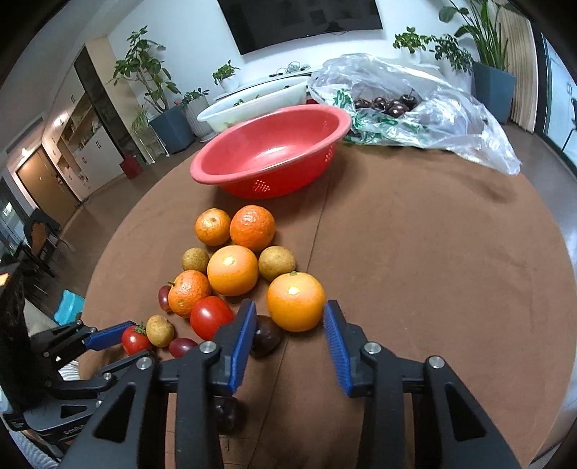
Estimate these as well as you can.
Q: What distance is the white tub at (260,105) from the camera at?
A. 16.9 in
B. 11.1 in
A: B. 11.1 in
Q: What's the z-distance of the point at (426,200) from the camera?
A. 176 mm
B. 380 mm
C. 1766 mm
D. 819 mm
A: A. 176 mm
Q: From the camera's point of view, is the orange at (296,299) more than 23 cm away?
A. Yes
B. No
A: B. No
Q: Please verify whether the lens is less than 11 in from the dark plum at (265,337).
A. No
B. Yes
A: B. Yes
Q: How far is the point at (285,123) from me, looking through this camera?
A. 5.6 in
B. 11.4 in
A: B. 11.4 in
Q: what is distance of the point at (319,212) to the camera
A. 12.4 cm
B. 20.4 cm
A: B. 20.4 cm
